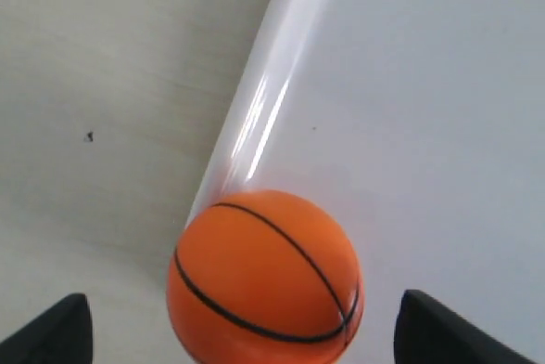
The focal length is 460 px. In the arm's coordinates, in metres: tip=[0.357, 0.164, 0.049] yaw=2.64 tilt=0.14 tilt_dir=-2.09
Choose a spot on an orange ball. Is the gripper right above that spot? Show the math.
Orange ball: at (265, 296)
Spot straight below the gripper: (245, 325)
Error right in the picture ~ 0.005 m
Error up in the picture ~ 0.010 m
Picture right, in the arm's axes = (cos(yaw), sin(yaw)) = (cos(2.64), sin(2.64)) = (-0.877, 0.481)
Picture up, in the arm's axes = (-sin(yaw), cos(yaw)) = (-0.481, -0.877)
Move = error right * picture right + error up * picture up = 0.005 * (-0.877, 0.481) + 0.010 * (-0.481, -0.877) = (-0.009, -0.006) m
Goal = tip + move = (0.357, 0.164) + (-0.009, -0.006) = (0.348, 0.158) m
Distance to move = sqrt((-0.009)**2 + (-0.006)**2) = 0.011 m
Lined up (within 0.02 m)? 0.011 < 0.02, so yes
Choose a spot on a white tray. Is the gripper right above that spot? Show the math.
White tray: at (395, 113)
Spot straight below the gripper: (245, 325)
Error right in the picture ~ 0.053 m
Error up in the picture ~ 0.054 m
Picture right, in the arm's axes = (cos(yaw), sin(yaw)) = (cos(2.64), sin(2.64)) = (-0.877, 0.481)
Picture up, in the arm's axes = (-sin(yaw), cos(yaw)) = (-0.481, -0.877)
Move = error right * picture right + error up * picture up = 0.053 * (-0.877, 0.481) + 0.054 * (-0.481, -0.877) = (-0.072, -0.022) m
Goal = tip + move = (0.357, 0.164) + (-0.072, -0.022) = (0.285, 0.142) m
Distance to move = sqrt((-0.072)**2 + (-0.022)**2) = 0.075 m
Lined up (within 0.02 m)? 0.075 >= 0.02, so no
